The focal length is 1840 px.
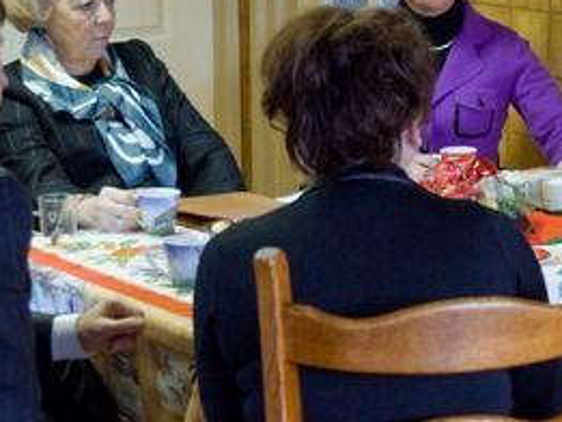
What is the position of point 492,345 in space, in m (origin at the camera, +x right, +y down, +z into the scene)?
(0.23, 0.15, 1.99)

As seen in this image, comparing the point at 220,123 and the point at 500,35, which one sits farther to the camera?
the point at 220,123

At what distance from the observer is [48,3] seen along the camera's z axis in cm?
358

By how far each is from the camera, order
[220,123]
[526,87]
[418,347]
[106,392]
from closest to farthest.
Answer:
[418,347], [106,392], [526,87], [220,123]

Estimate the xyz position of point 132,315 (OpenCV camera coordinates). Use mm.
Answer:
(-218, 153, 2716)

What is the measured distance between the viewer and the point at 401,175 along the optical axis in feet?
7.18

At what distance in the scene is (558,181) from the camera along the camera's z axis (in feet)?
11.0

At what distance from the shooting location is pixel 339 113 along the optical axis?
2.18 meters

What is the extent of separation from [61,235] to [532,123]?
4.13ft

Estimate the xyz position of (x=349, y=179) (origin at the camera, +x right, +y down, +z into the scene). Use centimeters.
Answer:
(8, -4, 216)

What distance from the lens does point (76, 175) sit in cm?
359

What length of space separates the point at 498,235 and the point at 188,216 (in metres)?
1.27

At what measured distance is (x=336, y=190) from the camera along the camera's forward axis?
2154 millimetres

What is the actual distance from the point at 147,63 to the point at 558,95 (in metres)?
0.91

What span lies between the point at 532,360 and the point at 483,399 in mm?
122

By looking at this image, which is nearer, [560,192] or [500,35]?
[560,192]

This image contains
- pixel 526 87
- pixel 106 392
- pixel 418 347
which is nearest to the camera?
pixel 418 347

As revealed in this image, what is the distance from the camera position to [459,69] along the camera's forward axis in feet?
13.3

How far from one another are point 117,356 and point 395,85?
0.91 metres

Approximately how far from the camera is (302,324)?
1985 mm

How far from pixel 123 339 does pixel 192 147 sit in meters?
1.14

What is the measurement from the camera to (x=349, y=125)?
2168 millimetres

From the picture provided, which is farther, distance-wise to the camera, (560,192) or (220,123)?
(220,123)
